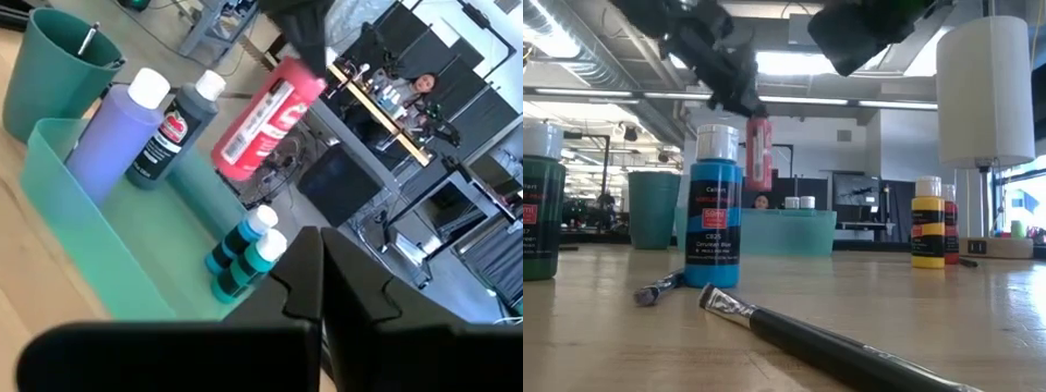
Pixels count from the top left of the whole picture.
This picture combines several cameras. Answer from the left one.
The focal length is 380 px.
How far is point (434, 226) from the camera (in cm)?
386.5
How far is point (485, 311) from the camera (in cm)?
398.1
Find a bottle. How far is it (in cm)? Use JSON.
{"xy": [263, 119], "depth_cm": 36.9}
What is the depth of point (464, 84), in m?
4.531
